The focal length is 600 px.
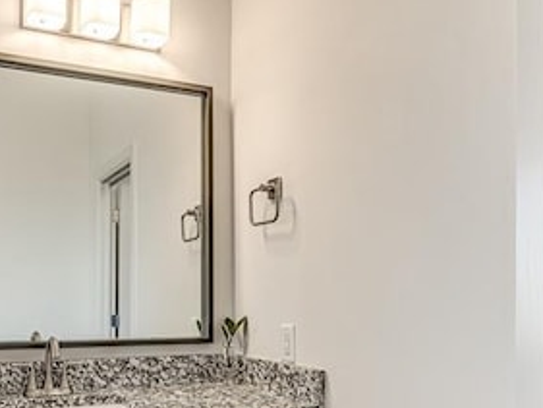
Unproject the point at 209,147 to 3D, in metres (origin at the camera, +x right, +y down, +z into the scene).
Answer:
(-0.24, -0.20, 2.34)

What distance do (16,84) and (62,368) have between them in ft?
3.17

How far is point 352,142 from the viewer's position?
5.74 feet

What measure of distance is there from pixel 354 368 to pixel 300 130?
2.49 feet

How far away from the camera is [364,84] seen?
68.4 inches

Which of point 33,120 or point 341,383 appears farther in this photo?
point 33,120

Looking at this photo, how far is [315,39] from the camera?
195cm

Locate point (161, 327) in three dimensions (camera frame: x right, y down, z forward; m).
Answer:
(-0.40, 0.45, 2.14)

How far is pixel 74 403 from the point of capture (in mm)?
1796

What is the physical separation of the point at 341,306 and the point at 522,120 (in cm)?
68

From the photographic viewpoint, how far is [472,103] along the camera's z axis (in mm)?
1419

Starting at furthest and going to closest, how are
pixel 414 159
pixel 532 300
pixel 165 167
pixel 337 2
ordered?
pixel 165 167, pixel 337 2, pixel 414 159, pixel 532 300

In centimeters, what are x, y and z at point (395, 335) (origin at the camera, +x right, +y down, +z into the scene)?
(30, 33, 154)

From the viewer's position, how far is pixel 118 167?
216cm

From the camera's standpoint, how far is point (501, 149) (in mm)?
1338

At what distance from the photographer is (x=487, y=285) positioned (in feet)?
4.35

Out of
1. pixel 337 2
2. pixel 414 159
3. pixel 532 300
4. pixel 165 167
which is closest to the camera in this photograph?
pixel 532 300

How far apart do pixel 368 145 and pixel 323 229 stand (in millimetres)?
281

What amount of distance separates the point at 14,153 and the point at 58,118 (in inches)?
7.9

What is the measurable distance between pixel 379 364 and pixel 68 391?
1012 millimetres

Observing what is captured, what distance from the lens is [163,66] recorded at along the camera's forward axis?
232 centimetres

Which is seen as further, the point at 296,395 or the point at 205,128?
the point at 205,128

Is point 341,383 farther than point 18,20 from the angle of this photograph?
No
